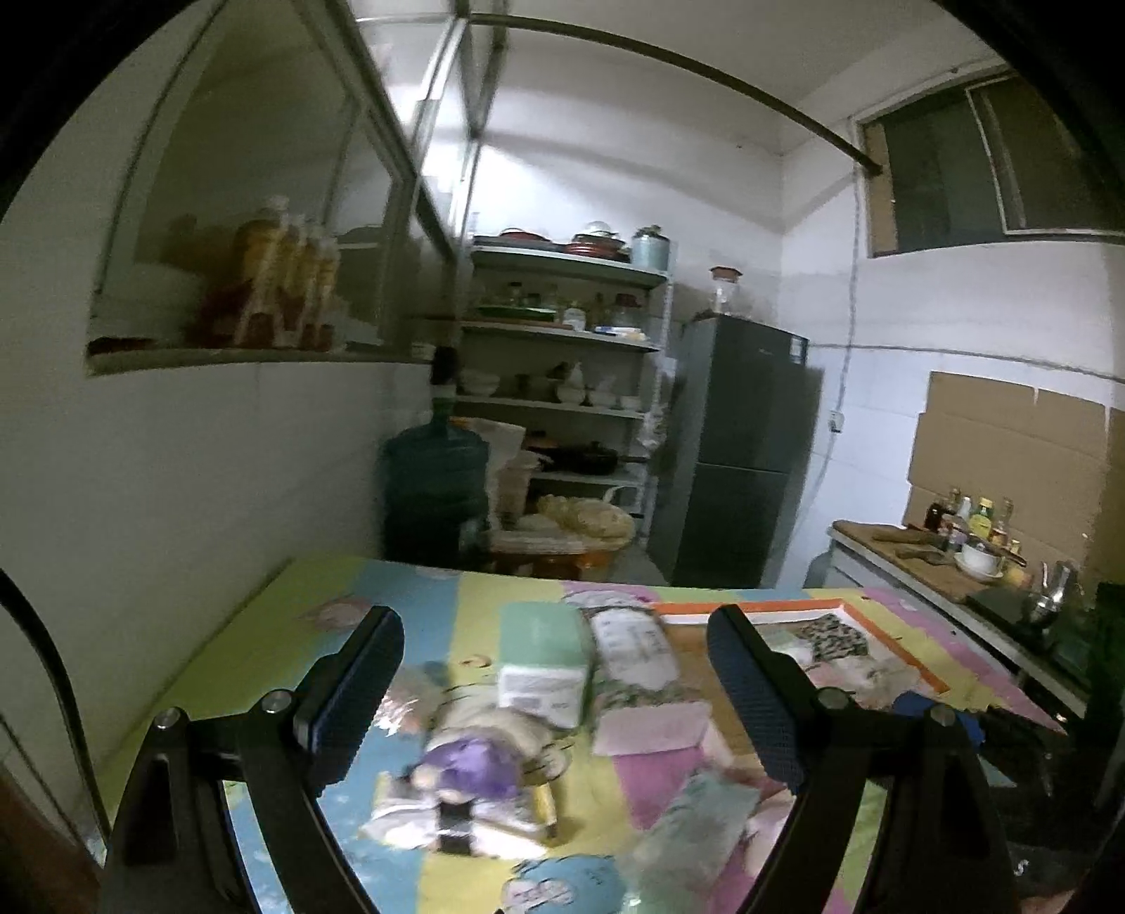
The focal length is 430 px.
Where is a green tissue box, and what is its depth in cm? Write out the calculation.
Location: (542, 658)
Edge pixels: (497, 662), (591, 667)
Size in pixels = sqrt((591 - 497)^2 + (667 - 662)^2) = 94 px
Real size ≈ 6.5 cm
Distance from the camera = focal length * real size / size in pixels = 430 * 6.5 / 94 = 29.7 cm
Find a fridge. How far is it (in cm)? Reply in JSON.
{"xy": [739, 458], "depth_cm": 197.3}
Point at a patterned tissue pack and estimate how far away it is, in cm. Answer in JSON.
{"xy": [632, 650], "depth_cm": 31.5}
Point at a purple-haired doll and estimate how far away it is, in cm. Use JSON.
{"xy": [470, 765], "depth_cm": 20.2}
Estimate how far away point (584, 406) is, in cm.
203.0
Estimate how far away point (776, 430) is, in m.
1.959
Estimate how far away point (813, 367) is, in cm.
200.1
